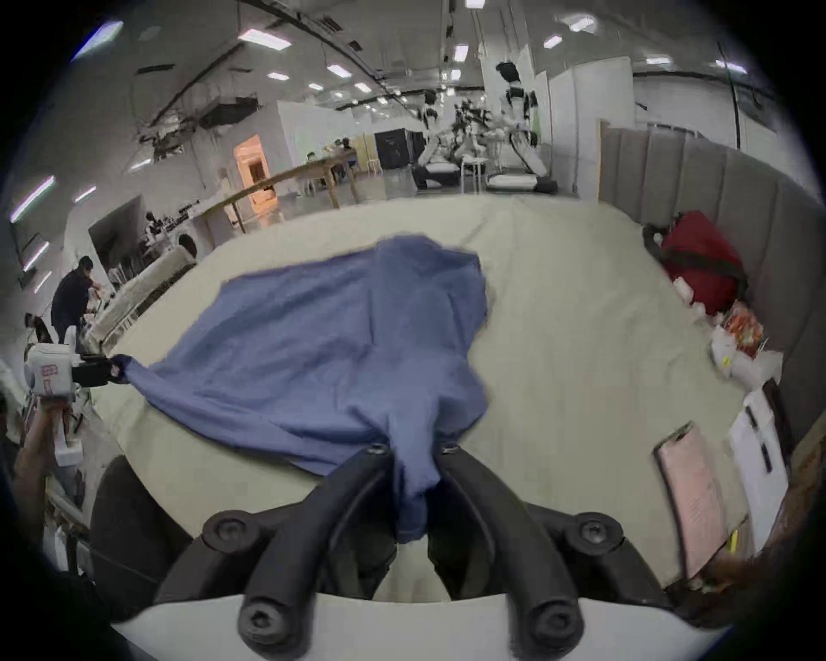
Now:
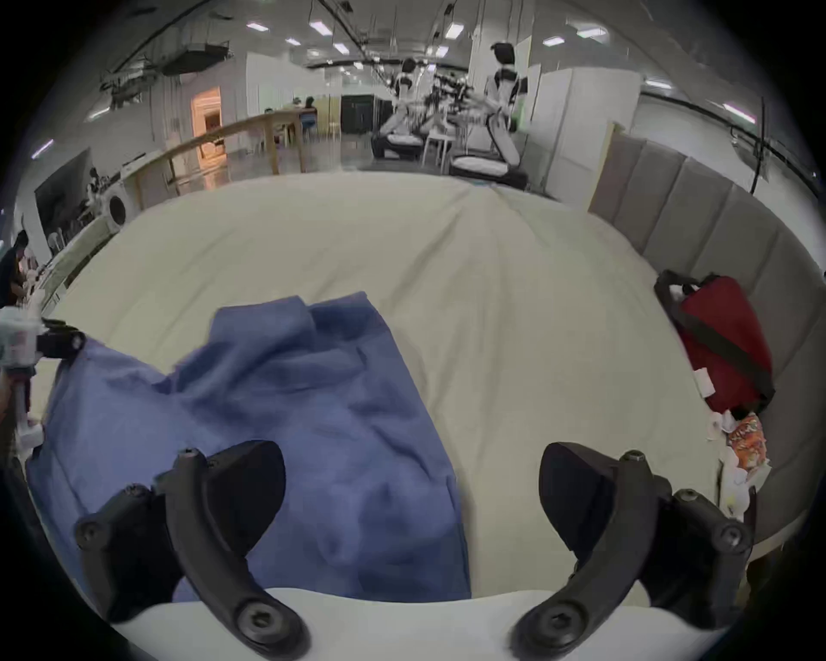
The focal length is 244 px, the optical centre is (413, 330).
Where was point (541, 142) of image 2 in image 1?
[564, 149]
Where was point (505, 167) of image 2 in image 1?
[534, 178]
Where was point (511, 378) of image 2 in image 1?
[517, 276]
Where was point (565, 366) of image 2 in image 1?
[551, 272]
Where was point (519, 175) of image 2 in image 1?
[551, 184]
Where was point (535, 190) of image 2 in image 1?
[568, 196]
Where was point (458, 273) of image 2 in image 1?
[488, 243]
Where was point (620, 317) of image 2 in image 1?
[600, 255]
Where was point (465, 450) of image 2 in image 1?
[494, 297]
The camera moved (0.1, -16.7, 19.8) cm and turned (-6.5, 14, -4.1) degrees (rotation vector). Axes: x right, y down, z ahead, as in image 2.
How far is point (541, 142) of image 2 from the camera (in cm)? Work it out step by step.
Same point in image 1: (564, 149)
Lens distortion: too large to triangulate
Depth by eye: about 222.2 cm
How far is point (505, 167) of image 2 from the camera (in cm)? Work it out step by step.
Same point in image 1: (534, 178)
Lens distortion: too large to triangulate
Depth by eye: about 170.6 cm
